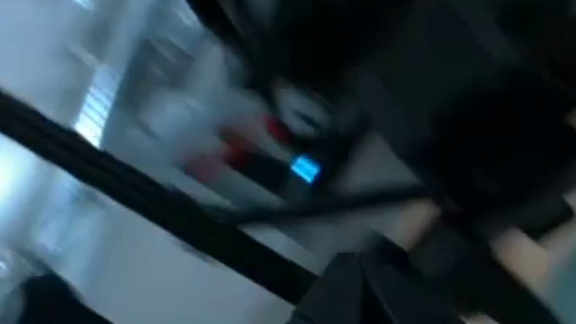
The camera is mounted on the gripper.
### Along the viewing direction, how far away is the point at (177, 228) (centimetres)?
about 50.2 cm

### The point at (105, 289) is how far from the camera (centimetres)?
about 395.9 cm

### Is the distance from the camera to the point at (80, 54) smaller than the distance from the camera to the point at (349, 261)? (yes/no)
no

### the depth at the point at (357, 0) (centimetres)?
about 19.5 cm

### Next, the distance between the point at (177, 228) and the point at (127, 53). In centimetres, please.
about 363.1 cm

